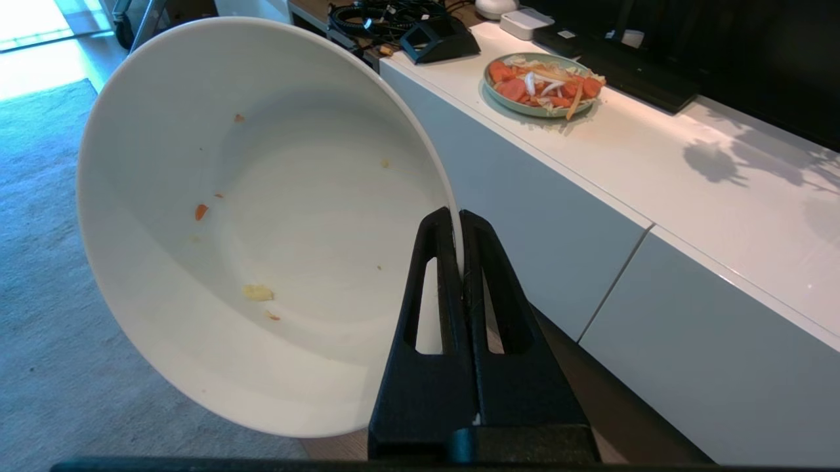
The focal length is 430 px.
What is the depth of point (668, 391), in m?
0.630
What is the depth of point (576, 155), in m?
0.623
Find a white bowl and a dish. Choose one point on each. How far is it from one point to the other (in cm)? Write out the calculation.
White bowl: at (307, 230), depth ≈ 18.0 cm
Dish: at (541, 84), depth ≈ 65.9 cm
Gap across the image ≈ 33.6 cm
Depth gap = 65.9 - 18.0 = 47.9 cm
Distance = sqrt(gap across the image^2 + depth gap^2) = sqrt(33.6^2 + 47.9^2) = 58.5 cm
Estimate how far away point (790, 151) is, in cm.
64.0
